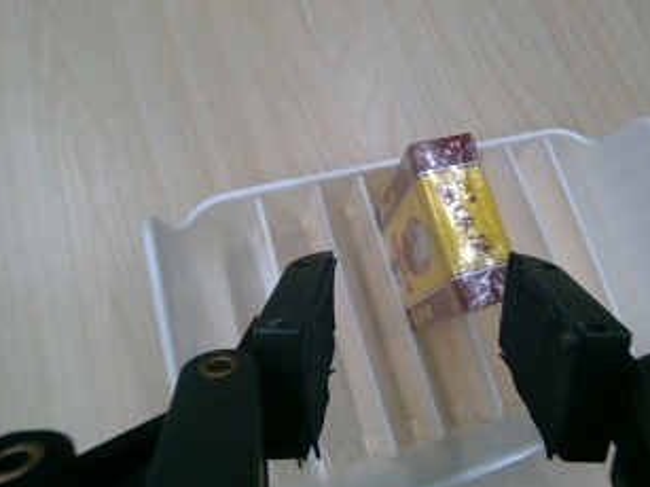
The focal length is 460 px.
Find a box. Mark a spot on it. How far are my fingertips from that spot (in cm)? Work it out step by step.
Where the fingertips would meet: at (410, 280), depth ≈ 11.2 cm
Box: at (439, 217), depth ≈ 15.1 cm
Ahead = object depth - fingertip depth = 15.1 - 11.2 = 3.9 cm
Right of the fingertips ≈ 1.3 cm
Down from the fingertips ≈ -1.9 cm
Distance = √(ahead² + right² + down²) = √(3.9² + 1.3² + (-1.9)²) = 4.5 cm
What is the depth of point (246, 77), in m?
0.293
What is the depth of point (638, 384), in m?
0.065
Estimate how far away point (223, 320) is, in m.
0.249
